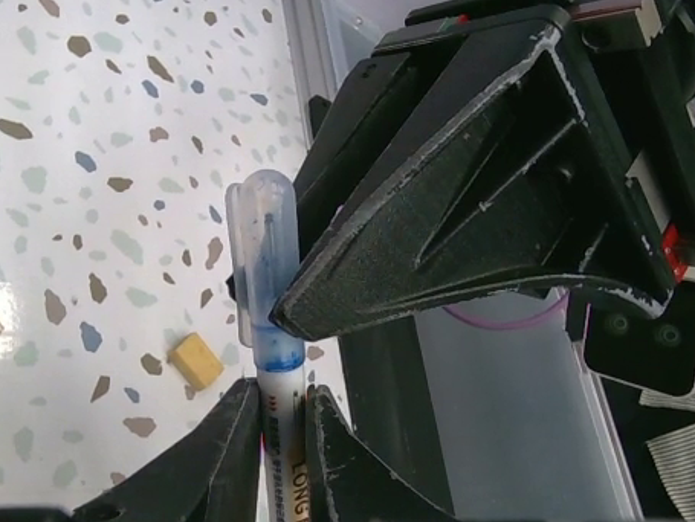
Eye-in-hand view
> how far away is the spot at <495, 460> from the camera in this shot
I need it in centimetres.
61.6 cm.
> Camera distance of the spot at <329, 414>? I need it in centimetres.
It's roughly 11.5 cm from the lens.
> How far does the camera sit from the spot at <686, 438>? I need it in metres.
About 1.037 m.
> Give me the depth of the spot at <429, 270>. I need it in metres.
The camera is 0.140 m from the spot at <429, 270>.
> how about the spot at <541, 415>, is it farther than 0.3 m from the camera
Yes.
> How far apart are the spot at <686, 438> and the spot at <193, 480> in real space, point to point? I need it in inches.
About 45.9 in, straight-line.
